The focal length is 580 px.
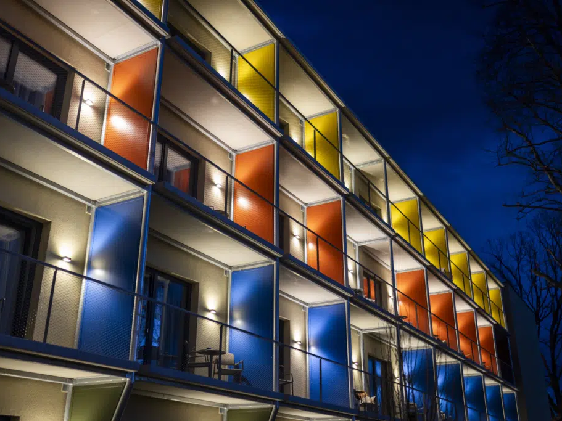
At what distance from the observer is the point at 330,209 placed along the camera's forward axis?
15650 mm

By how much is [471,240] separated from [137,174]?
72.7 m

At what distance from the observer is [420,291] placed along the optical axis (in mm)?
19810

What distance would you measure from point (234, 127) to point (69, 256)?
500cm

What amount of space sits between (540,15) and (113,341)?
665 centimetres

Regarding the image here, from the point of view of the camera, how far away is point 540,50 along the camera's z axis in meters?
6.43

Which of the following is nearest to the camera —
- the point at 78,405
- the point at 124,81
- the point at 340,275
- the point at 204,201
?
the point at 78,405

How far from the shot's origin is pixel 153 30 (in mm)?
9942

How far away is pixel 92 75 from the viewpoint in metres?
10.1

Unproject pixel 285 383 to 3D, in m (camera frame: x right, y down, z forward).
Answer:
(0.11, 3.87, 12.91)

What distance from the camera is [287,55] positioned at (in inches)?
568

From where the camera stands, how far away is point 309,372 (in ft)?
46.7

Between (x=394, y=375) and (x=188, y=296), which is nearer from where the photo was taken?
(x=188, y=296)

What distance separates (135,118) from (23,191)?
6.90ft

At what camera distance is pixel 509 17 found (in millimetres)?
6481

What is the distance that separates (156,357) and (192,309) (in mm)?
1394

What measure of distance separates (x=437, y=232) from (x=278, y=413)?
13.7 metres

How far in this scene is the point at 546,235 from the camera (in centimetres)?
2049

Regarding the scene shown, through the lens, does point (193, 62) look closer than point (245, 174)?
Yes

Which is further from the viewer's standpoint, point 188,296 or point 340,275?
point 340,275

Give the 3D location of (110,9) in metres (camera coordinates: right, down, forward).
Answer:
(-2.78, -3.29, 9.41)

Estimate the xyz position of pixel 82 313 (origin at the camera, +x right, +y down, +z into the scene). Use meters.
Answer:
(-2.87, 1.49, 8.32)

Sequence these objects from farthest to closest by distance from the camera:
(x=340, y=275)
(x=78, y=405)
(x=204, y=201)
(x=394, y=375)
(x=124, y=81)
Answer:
1. (x=394, y=375)
2. (x=340, y=275)
3. (x=204, y=201)
4. (x=124, y=81)
5. (x=78, y=405)
